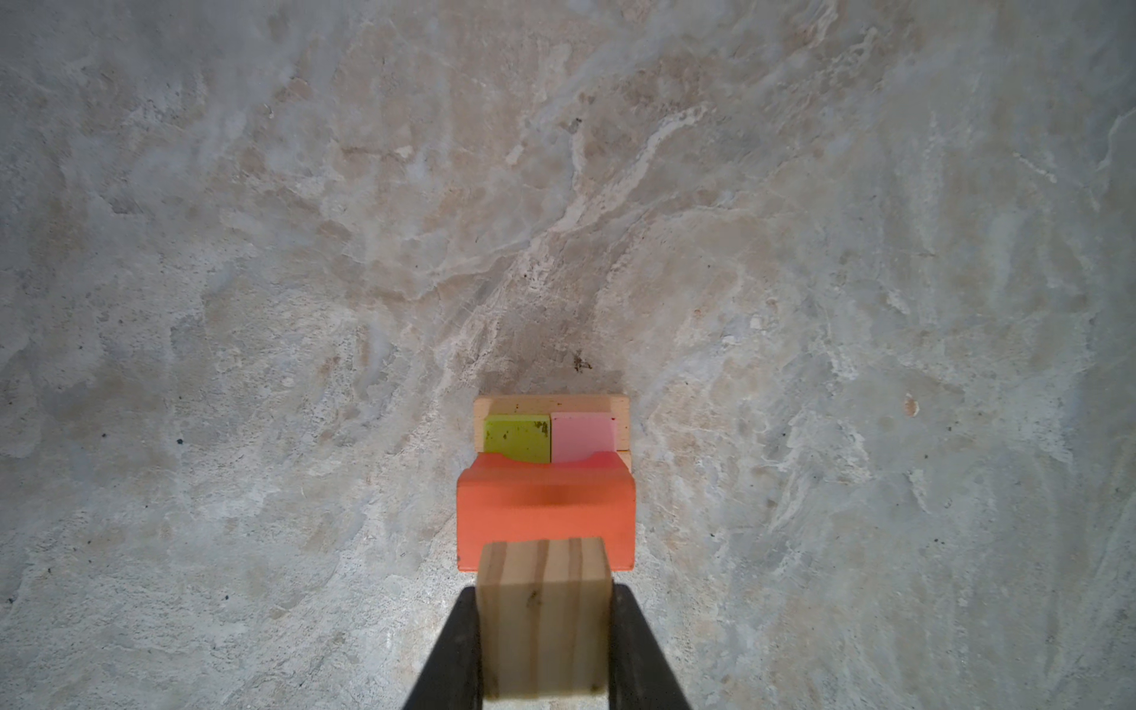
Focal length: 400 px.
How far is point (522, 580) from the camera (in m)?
0.087
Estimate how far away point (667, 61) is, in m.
0.196
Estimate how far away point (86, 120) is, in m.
0.193
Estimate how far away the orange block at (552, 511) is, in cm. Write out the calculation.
True size ≈ 5.9 cm
Endpoints: (456, 511), (635, 511)
Size in pixels = 635 − 456 = 179 px
Distance from the camera = focal length × true size ÷ size in pixels = 400 × 5.9 ÷ 179 = 13.2 cm
